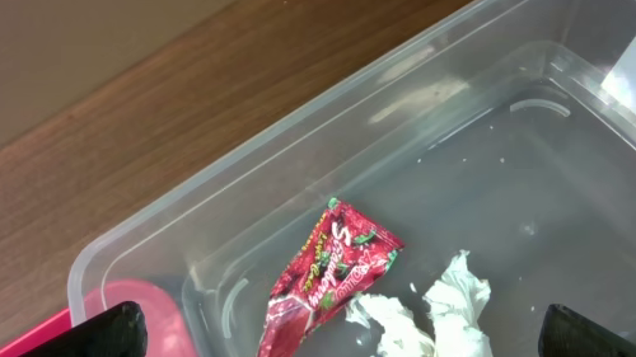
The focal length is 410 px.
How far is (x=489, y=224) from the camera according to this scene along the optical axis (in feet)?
0.820

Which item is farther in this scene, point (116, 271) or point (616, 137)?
point (616, 137)

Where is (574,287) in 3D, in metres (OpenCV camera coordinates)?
(0.146, 0.062, 0.226)

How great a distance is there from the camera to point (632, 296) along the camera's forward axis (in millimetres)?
217

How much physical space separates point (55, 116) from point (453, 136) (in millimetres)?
352

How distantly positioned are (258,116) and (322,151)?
4.84 inches

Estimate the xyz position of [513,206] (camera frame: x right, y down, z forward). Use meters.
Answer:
(0.122, 0.017, 0.251)

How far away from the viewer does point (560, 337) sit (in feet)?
0.278

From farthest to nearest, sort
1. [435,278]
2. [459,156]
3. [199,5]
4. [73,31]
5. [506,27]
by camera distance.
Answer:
[199,5]
[73,31]
[459,156]
[435,278]
[506,27]

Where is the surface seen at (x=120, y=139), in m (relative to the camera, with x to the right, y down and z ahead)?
(-0.167, -0.034, 0.359)

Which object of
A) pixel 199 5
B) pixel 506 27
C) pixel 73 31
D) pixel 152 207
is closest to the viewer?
pixel 152 207

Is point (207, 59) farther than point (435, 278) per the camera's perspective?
Yes

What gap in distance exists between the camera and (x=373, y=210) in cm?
27.0

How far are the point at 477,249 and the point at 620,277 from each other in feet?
0.257

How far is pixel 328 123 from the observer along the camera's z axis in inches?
8.26

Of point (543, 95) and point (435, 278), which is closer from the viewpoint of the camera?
point (435, 278)

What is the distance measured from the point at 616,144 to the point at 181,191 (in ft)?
0.853

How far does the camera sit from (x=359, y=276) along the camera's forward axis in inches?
9.68

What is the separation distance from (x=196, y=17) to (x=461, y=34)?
0.276 metres

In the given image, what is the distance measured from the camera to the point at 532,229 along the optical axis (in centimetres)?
24.3

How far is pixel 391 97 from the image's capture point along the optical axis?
22.0cm

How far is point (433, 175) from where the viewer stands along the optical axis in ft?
0.884

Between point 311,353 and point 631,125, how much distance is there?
0.789 ft
